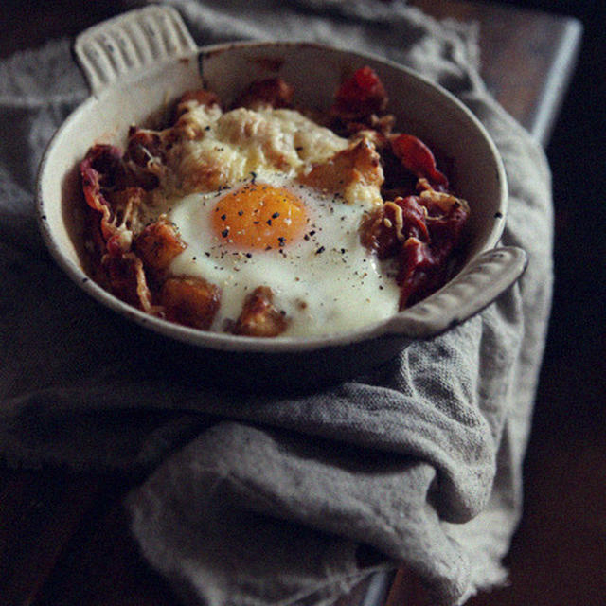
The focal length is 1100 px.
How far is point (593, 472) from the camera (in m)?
0.503
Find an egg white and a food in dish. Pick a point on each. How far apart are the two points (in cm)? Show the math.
Egg white: pixel (293, 269), depth ≈ 36.3 cm
Food in dish: pixel (273, 212), depth ≈ 37.6 cm
Gap in the image plane ≈ 2.1 cm
Depth gap = 37.6 − 36.3 = 1.3 cm
Distance = √(gap in the image plane² + depth gap²) = √(2.1² + 1.3²) = 2.5 cm
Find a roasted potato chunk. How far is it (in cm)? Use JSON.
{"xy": [190, 301], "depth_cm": 34.9}
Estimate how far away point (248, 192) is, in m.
0.381
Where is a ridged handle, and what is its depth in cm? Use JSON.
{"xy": [463, 294], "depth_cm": 31.6}
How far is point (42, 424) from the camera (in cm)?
35.1
